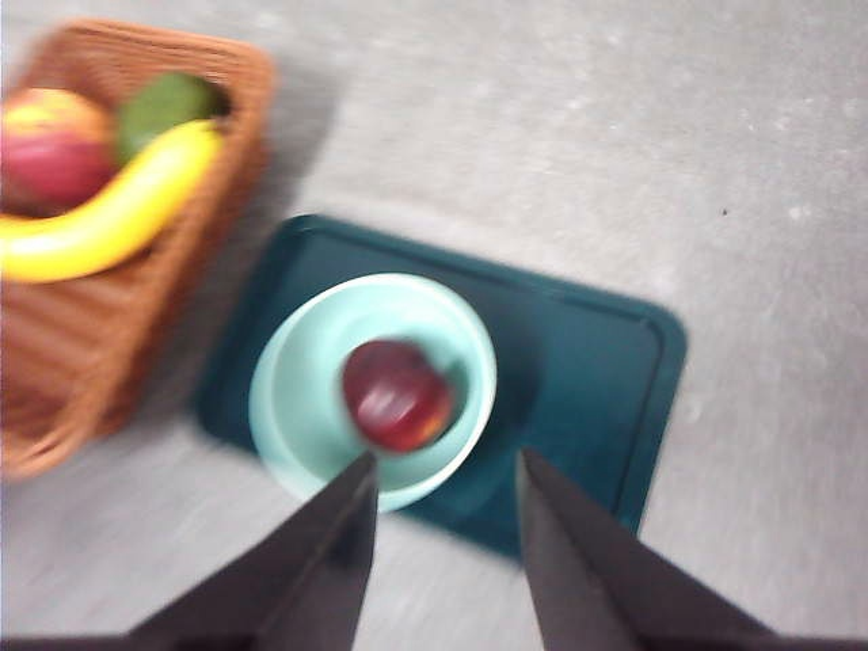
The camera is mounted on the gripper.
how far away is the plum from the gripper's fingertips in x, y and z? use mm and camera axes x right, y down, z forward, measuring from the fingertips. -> (-24, 5, 175)
